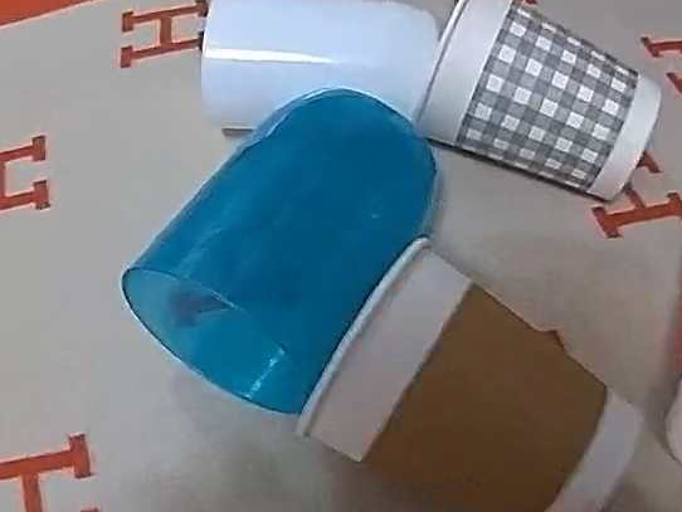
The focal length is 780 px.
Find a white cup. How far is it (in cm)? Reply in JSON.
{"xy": [271, 53], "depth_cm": 27.6}
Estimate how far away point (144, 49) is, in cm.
36.0
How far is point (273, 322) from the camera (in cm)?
22.0
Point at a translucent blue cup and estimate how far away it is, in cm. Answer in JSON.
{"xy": [264, 268], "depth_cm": 22.4}
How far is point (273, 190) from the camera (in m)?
0.236
